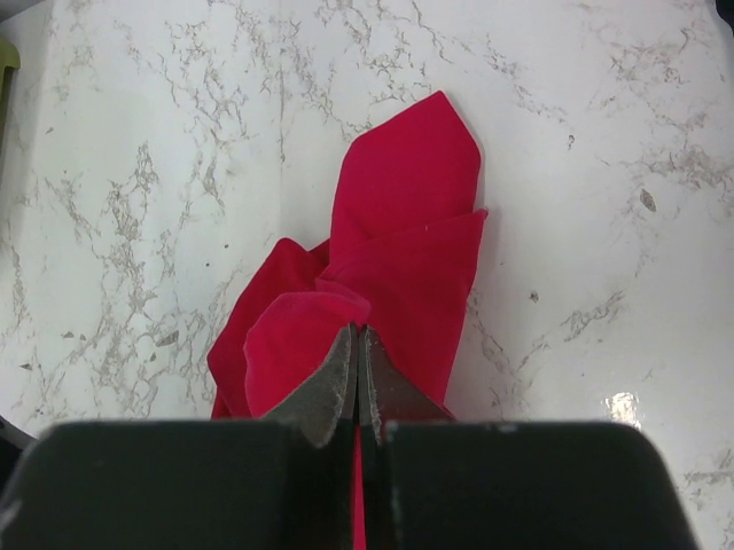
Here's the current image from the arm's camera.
Tell me the distance between the camera and the spot at (665, 386). Roughly is fine. -> I'd say 0.23 metres.
Which lies at the greater depth: the spot at (226, 240) or the spot at (140, 125)? -> The spot at (140, 125), I'd say.
how much further is the spot at (257, 100) than the spot at (591, 214) from the cam
Roughly is fine. -> About 0.11 metres further away.
